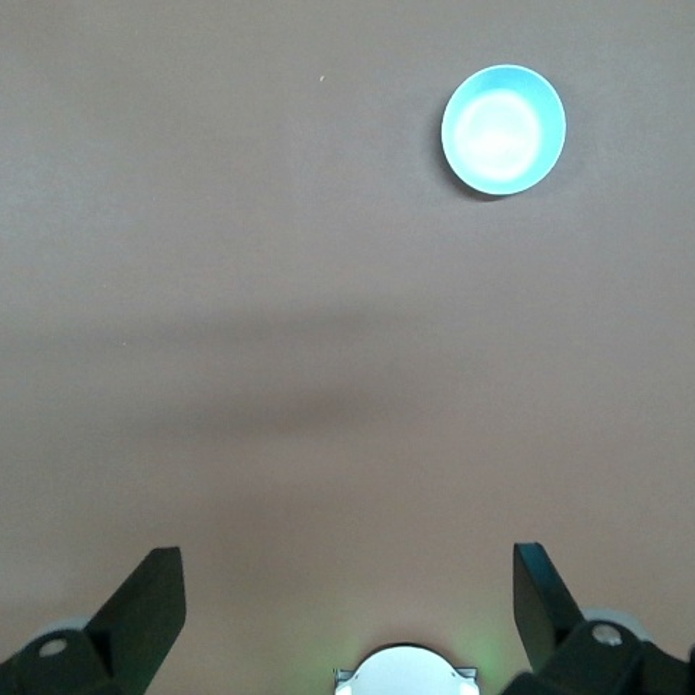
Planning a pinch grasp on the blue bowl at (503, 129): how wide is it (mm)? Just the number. 124
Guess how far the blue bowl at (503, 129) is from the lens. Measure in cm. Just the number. 57.6
